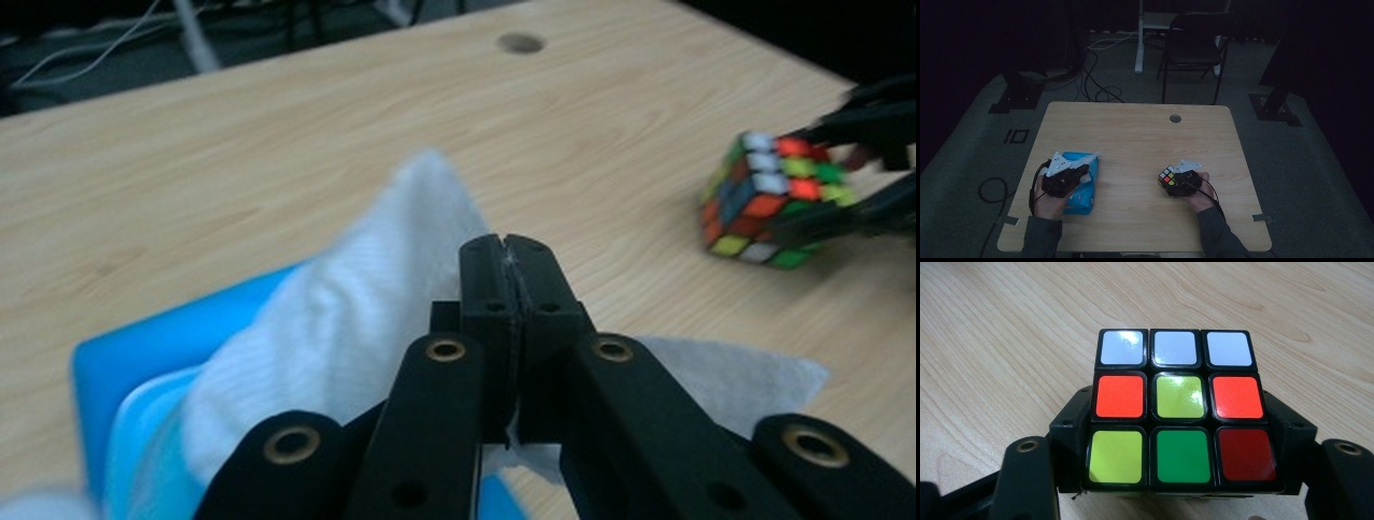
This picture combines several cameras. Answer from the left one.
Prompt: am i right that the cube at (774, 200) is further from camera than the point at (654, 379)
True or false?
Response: True.

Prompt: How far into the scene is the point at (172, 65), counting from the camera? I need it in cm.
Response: Around 155.7 centimeters.

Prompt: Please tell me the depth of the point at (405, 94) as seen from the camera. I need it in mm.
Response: Estimated at 417 millimeters.

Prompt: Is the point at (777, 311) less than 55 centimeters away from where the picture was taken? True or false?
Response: True.

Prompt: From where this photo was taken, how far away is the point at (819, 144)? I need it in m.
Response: The depth is 0.288 meters.

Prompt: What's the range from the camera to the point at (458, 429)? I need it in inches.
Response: The point at (458, 429) sits about 2.2 inches away.

